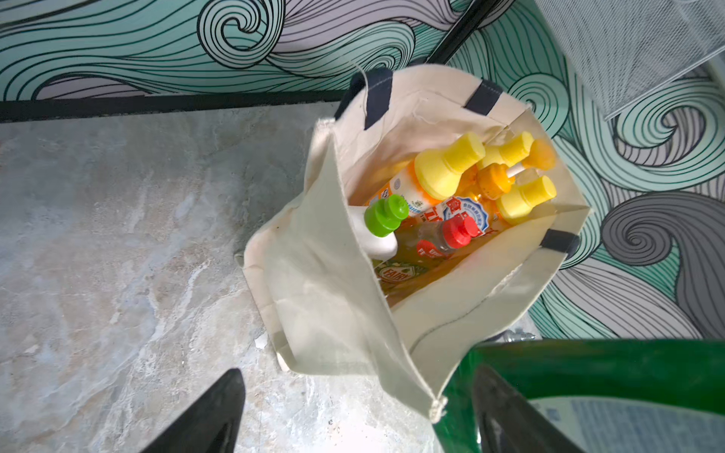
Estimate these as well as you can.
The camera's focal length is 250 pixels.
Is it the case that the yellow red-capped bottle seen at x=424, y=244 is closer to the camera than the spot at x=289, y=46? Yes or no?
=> Yes
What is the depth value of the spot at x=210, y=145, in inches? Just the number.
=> 14.0
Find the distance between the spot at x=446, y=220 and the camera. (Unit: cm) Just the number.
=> 27.7
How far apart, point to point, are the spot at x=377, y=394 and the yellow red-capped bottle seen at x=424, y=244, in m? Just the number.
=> 0.222
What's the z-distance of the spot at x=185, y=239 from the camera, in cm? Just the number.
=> 30.5
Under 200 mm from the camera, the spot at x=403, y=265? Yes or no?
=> No
